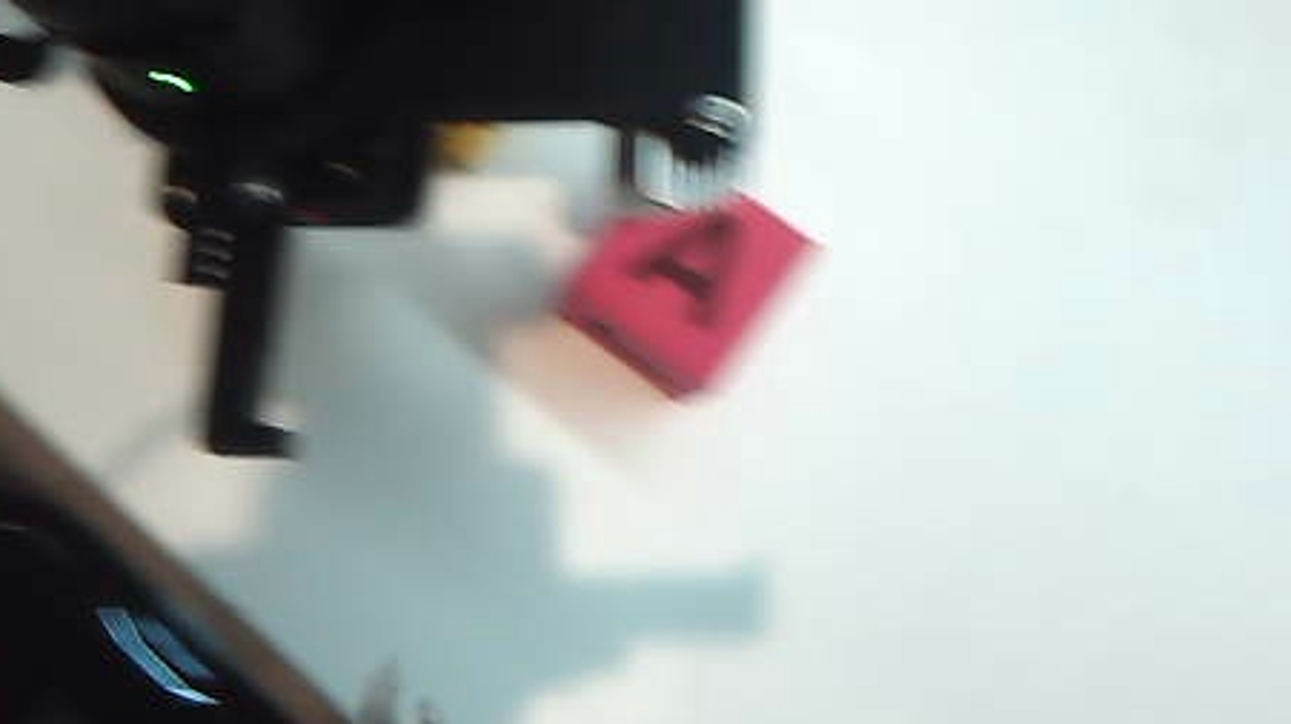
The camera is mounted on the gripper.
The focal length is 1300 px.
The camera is 39.4 centimeters above the tabletop.
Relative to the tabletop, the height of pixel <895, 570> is 0.0 centimeters.
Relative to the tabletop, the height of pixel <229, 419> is 14.6 centimeters.
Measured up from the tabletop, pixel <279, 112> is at 16.5 centimeters.
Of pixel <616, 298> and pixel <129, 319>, pixel <129, 319> is lower.
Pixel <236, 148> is 15.4 centimeters above the tabletop.
